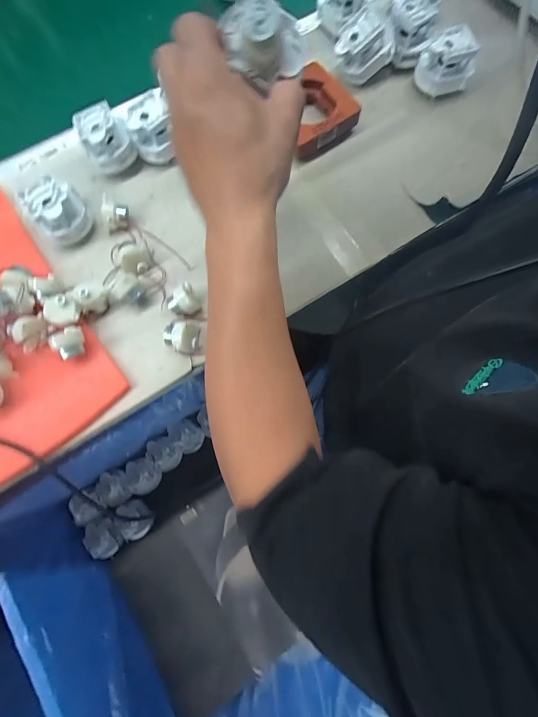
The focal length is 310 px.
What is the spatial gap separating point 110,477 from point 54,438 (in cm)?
35.5

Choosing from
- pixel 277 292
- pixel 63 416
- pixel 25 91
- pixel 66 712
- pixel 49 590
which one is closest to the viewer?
pixel 277 292

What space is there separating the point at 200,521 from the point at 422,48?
0.862 meters

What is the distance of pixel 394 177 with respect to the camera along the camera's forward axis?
39.7 centimetres

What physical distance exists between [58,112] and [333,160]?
0.688 metres

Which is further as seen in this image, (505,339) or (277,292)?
(277,292)

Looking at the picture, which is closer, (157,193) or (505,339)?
(505,339)

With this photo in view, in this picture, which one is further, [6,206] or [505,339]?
[6,206]

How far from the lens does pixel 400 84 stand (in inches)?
16.47

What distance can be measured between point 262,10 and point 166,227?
222mm

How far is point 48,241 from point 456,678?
1.542ft

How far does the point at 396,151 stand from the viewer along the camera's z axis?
403mm

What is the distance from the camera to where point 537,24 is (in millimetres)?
353

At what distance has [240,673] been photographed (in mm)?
559

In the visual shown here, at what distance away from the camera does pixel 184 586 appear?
0.640 metres

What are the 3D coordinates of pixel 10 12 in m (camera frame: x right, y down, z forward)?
(-0.441, -0.589, 0.526)

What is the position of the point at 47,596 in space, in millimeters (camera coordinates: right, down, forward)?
(-341, 366, 475)

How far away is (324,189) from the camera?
0.393 meters

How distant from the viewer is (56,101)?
665mm

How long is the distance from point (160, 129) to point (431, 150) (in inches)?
13.24

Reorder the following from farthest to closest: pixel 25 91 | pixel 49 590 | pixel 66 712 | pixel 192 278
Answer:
1. pixel 25 91
2. pixel 49 590
3. pixel 66 712
4. pixel 192 278

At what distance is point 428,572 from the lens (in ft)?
0.455

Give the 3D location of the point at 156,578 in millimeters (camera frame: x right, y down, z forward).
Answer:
(-231, 452, 635)
